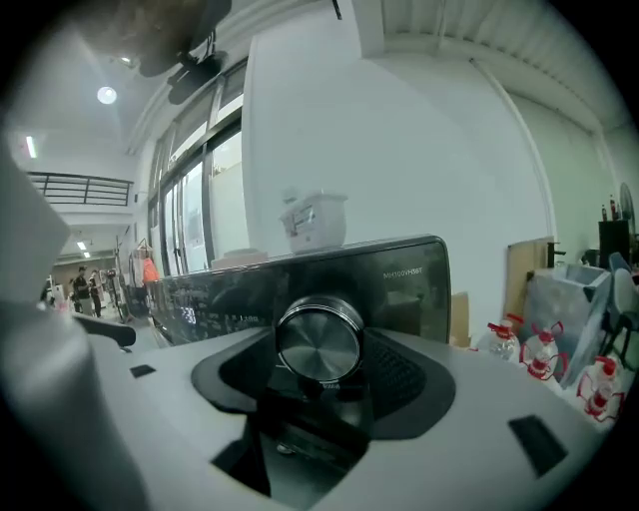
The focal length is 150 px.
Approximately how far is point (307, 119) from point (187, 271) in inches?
100.46

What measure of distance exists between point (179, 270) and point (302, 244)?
2.847 m

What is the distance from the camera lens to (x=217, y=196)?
1.615 metres

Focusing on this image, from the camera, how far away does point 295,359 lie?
0.095 meters

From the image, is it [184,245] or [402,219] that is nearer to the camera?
[402,219]

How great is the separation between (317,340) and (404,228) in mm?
856

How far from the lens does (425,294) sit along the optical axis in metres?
0.093

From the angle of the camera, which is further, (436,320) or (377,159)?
(377,159)

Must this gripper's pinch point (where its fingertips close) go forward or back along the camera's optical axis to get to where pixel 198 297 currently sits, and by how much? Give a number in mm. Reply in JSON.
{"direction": "forward", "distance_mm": 37}

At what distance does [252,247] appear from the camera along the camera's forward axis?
3.491ft

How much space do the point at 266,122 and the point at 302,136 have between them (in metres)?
0.417

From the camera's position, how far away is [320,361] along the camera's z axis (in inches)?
3.65

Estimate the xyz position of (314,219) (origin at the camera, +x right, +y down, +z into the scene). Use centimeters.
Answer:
(-0.6, -5.8, 24.2)

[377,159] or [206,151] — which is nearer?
[377,159]

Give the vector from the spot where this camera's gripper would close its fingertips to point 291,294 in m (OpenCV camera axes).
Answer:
(-0.014, -0.022, 0.007)

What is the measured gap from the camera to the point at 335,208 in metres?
0.244

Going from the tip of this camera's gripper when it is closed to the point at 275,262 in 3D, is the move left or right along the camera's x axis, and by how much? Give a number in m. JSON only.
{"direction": "left", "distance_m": 0.027}

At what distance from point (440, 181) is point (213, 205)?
227.3 cm

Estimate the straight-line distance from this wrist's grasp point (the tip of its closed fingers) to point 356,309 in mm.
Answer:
40

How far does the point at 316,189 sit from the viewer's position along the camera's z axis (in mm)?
900

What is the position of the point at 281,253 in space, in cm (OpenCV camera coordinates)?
(-25.2, -1.1, 101.3)

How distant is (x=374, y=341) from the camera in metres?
0.076

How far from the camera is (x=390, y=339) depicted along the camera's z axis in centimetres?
6.9

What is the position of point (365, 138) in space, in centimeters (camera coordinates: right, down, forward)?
(29.6, -72.0, 77.2)

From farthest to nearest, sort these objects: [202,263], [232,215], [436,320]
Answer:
1. [202,263]
2. [232,215]
3. [436,320]

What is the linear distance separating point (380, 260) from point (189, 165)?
3.076m

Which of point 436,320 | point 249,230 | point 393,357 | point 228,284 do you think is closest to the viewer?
point 393,357
